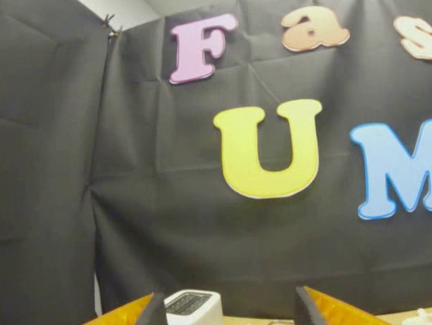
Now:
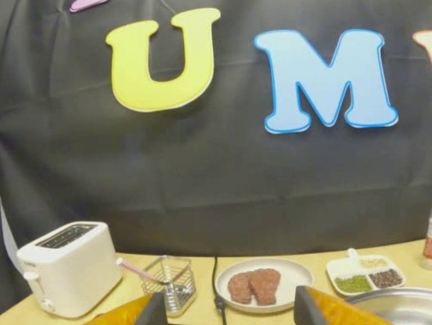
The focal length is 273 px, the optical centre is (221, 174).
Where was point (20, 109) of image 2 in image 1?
[123, 177]
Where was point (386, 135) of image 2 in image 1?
out of view
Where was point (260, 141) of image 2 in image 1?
[353, 225]
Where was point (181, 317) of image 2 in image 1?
out of view
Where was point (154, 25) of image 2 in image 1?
[261, 112]
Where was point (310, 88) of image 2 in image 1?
[397, 178]
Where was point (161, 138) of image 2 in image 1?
[269, 220]
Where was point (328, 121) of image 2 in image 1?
[410, 207]
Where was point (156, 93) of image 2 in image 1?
[267, 182]
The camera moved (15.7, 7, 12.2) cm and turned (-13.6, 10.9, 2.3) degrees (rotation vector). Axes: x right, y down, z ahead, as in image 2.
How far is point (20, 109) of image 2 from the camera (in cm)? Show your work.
Match in image 1: (123, 177)
Lens distortion: too large to triangulate
Depth by eye: about 77.4 cm
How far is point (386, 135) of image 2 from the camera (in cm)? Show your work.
Match in image 1: out of view, so can't triangulate
Depth by eye: about 63.8 cm
